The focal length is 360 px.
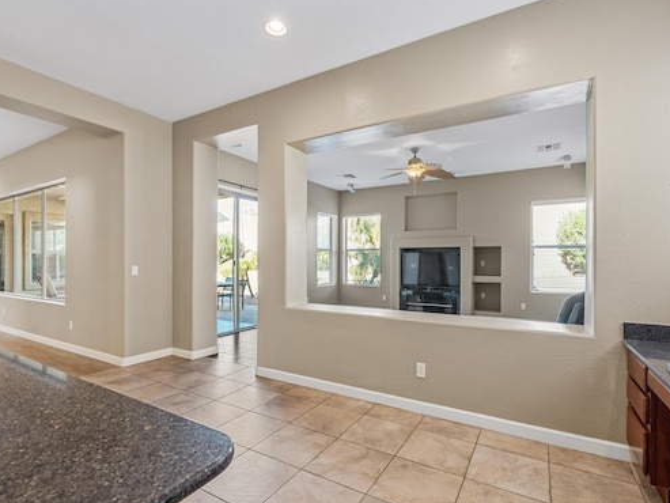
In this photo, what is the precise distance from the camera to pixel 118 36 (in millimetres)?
2893

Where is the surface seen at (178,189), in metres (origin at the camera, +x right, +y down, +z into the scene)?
(-1.94, -0.76, 4.57)

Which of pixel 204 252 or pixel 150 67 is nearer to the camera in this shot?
pixel 150 67

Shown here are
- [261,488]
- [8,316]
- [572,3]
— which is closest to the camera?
[261,488]

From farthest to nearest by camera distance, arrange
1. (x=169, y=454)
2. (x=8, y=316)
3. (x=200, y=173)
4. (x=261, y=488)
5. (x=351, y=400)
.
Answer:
(x=8, y=316) → (x=200, y=173) → (x=351, y=400) → (x=261, y=488) → (x=169, y=454)

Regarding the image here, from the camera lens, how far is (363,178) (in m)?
7.42

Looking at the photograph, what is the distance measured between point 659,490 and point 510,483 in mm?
699

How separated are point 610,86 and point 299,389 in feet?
10.8

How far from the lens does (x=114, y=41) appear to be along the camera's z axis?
2.97m

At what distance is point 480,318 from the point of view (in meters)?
2.91

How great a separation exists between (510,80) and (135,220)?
3.98 meters

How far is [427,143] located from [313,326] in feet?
10.7

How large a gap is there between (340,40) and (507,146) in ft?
11.3

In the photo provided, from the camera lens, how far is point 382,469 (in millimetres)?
2137

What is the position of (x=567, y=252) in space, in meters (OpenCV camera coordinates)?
(4.09, 0.02, 6.42)

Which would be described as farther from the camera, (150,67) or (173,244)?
(173,244)

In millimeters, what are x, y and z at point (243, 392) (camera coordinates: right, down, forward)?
(-841, 1306, 3338)

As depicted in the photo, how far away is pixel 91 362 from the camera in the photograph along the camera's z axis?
4.27m

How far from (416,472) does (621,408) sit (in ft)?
4.45

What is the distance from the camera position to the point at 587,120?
8.65ft

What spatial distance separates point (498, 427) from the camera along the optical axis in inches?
102

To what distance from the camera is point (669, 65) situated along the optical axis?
85.7 inches

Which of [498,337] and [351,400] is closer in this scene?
[498,337]
